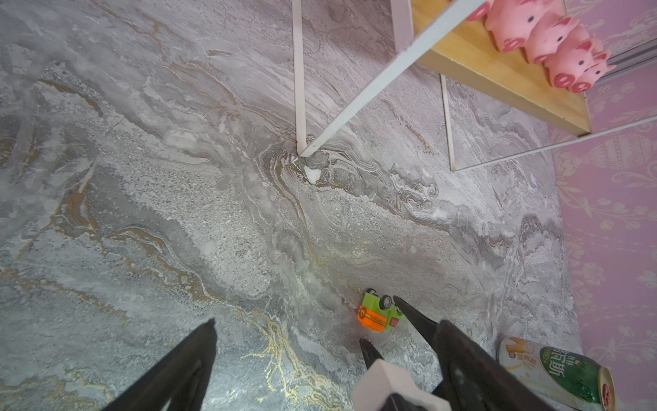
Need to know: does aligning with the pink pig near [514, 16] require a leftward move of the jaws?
No.
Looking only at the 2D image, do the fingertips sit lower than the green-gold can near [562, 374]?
No.
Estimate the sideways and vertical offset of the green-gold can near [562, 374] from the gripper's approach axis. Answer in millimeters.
Right by 323 mm; down by 251 mm.
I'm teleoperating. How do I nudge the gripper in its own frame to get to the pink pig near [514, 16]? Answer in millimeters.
Right by 120 mm; up by 121 mm; forward by 118 mm.
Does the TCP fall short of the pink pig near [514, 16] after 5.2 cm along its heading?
Yes.
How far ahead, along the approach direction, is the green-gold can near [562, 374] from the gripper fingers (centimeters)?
About 11.8 cm.
